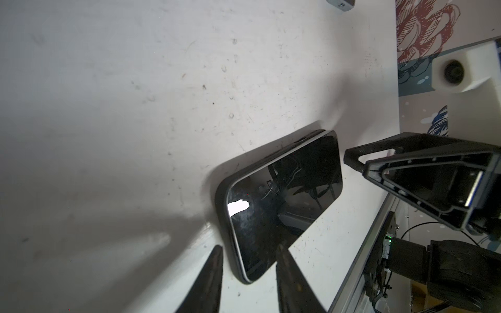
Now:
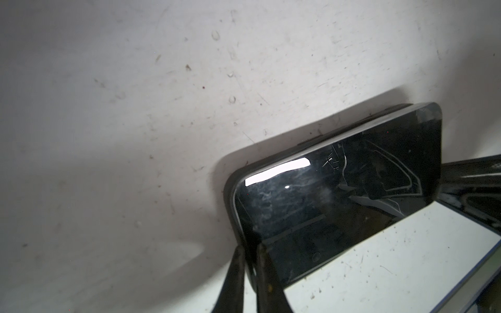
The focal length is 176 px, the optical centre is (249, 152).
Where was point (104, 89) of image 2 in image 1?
[138, 90]
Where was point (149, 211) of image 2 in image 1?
[159, 204]
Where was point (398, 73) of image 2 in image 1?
[320, 114]
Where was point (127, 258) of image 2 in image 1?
[133, 253]
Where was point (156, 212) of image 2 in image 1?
[165, 205]
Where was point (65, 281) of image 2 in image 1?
[59, 287]
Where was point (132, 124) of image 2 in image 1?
[157, 123]
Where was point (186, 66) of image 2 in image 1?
[203, 85]
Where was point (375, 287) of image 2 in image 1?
[313, 266]
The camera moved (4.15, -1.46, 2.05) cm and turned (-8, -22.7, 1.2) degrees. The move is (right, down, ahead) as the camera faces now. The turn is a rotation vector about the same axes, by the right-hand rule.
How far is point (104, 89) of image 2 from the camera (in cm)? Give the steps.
In image 1: (138, 90)
Lens distortion: small
With the camera's turn undone = (138, 90) rotated by (8, 22.7, -1.2) degrees = (215, 74)
Disparity in x = 215 - 104 = 111 px
Pixels from centre = 215 - 249 = -34 px
Depth = (focal length · move right - pixels from centre · move ahead) / disparity = (176 · 4.15 - (-34) · 2.05) / 111 = (730.4 - (-69.7)) / 111 = 800.1 / 111 = 7.2 cm
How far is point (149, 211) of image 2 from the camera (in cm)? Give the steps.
In image 1: (159, 204)
Lens distortion: small
With the camera's turn undone = (159, 204) rotated by (8, 22.7, -1.2) degrees = (238, 175)
Disparity in x = 238 - 149 = 89 px
Pixels from centre = 238 - 249 = -11 px
Depth = (focal length · move right - pixels from centre · move ahead) / disparity = (176 · 4.15 - (-11) · 2.05) / 89 = (730.4 - (-22.55)) / 89 = 752.95 / 89 = 8.5 cm
